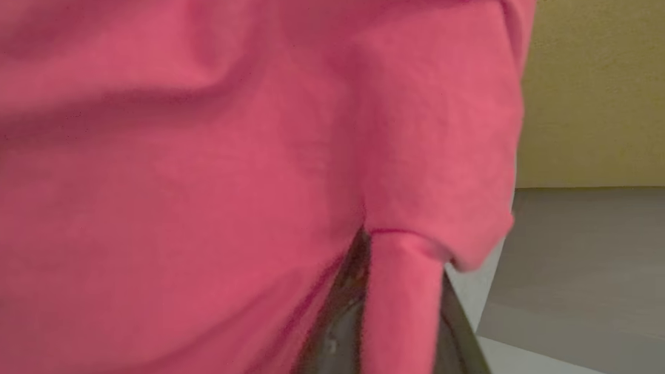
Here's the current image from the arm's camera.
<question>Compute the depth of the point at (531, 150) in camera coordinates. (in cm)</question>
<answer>41.1 centimetres</answer>
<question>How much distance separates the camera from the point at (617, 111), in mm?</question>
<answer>316 millimetres</answer>
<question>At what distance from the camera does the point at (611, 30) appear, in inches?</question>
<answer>10.8 inches</answer>
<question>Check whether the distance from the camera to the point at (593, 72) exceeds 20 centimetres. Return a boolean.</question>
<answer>true</answer>
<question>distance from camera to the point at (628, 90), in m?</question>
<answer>0.295 metres</answer>
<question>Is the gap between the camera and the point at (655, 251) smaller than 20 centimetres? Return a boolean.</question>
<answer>false</answer>
